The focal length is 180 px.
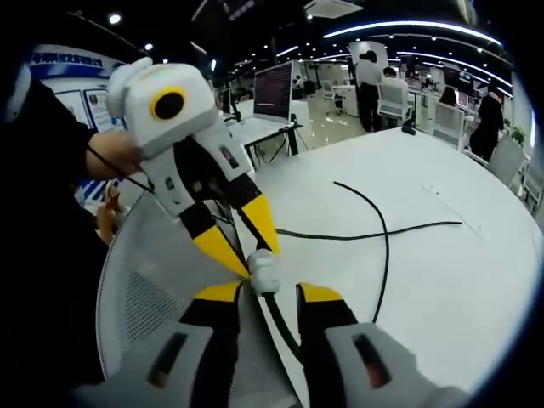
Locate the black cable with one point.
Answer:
[385,232]

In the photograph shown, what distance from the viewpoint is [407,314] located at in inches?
7.84

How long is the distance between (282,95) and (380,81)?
2.582 meters

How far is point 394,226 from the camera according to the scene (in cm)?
35.2

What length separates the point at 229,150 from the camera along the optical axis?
140 millimetres

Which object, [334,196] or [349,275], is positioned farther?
[334,196]

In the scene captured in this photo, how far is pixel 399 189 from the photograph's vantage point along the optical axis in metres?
0.438

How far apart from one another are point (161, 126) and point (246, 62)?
577.9 centimetres

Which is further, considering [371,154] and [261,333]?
[371,154]

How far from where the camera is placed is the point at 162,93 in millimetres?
84

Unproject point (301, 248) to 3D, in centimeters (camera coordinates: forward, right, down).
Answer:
(37.5, 6.4, 9.2)

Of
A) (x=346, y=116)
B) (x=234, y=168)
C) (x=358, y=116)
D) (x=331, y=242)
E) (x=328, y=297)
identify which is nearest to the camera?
(x=328, y=297)

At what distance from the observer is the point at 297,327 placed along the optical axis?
247 mm

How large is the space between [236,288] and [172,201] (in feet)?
0.253

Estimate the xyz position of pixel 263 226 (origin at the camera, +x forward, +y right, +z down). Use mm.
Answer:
(128, -6, 15)

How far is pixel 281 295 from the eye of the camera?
30.2 centimetres

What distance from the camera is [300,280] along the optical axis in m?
0.318

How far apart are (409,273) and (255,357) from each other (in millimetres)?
319
